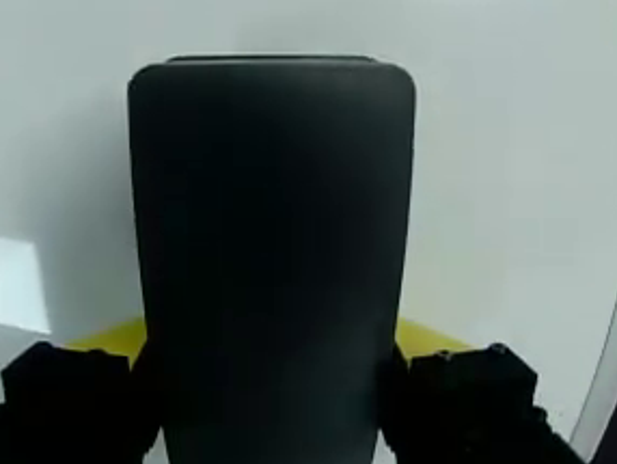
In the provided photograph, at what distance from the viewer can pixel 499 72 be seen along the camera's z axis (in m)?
0.103

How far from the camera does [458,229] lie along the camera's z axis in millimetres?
115

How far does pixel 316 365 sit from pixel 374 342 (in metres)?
0.011

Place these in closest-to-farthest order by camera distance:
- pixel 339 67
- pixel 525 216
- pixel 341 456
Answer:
pixel 339 67, pixel 341 456, pixel 525 216

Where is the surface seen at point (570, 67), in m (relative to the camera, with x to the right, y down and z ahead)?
(0.072, -0.040, 0.102)

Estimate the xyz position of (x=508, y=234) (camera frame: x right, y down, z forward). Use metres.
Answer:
(0.054, 0.002, 0.116)

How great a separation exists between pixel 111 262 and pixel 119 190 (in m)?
0.021

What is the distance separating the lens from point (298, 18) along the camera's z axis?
0.099m

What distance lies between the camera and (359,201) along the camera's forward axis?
72mm

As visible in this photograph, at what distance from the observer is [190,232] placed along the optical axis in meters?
0.072

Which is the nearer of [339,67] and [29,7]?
[339,67]

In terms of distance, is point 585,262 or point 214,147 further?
point 585,262

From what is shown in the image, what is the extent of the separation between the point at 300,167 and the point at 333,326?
29 millimetres

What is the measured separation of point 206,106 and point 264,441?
66mm

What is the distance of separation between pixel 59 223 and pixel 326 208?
0.085 meters

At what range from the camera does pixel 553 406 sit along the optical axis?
0.448ft

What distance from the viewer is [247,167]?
6.9 cm

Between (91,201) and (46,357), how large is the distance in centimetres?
5.1

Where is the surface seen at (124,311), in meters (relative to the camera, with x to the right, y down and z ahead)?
(-0.053, 0.025, 0.124)

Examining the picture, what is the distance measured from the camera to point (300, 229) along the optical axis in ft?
0.239

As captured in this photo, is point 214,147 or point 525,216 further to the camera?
point 525,216

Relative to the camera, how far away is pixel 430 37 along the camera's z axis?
100 millimetres

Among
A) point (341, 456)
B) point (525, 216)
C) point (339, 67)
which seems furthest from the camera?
point (525, 216)
